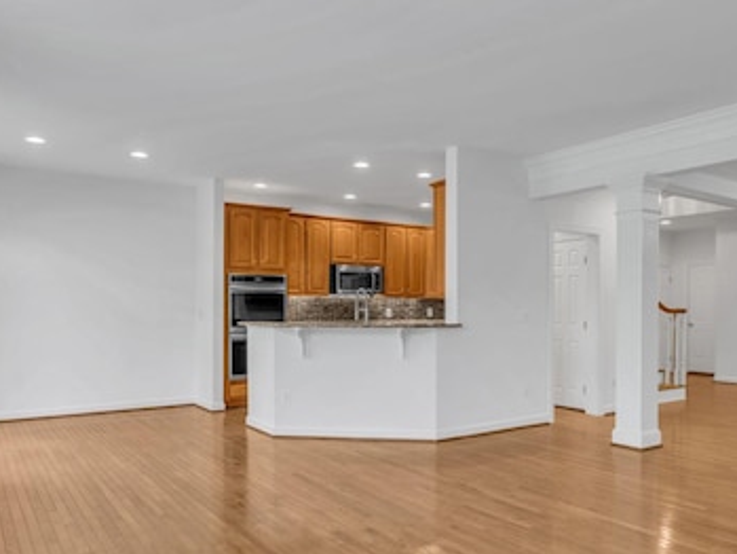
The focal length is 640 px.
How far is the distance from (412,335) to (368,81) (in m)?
2.43

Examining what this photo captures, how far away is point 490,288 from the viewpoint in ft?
20.2

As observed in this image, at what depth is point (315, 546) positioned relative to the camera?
323cm

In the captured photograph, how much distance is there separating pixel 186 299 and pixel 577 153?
499cm

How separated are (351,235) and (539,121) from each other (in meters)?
4.35

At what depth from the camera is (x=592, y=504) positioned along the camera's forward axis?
12.6ft

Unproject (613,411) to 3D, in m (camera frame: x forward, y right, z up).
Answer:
(7.18, 2.88, -1.58)

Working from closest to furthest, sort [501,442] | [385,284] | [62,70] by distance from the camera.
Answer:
[62,70] < [501,442] < [385,284]

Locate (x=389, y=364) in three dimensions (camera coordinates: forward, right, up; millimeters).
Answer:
(5884, 210, -829)

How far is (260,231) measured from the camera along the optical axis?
838 cm

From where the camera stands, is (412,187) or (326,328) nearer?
(326,328)

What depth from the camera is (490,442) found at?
565 centimetres

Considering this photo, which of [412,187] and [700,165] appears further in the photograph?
[412,187]

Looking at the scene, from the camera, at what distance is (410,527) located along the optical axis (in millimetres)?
3489

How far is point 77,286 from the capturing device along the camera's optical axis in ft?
24.6

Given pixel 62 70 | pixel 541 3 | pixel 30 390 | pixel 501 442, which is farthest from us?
pixel 30 390

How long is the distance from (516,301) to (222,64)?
3.62m

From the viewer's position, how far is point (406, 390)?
5.84 m

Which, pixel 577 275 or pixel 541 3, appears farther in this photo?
pixel 577 275

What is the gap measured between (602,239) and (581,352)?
1330 mm

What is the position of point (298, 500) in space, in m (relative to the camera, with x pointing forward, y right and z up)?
(4.03, -0.44, -1.43)

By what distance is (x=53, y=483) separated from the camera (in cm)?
455

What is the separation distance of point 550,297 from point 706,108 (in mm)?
2473
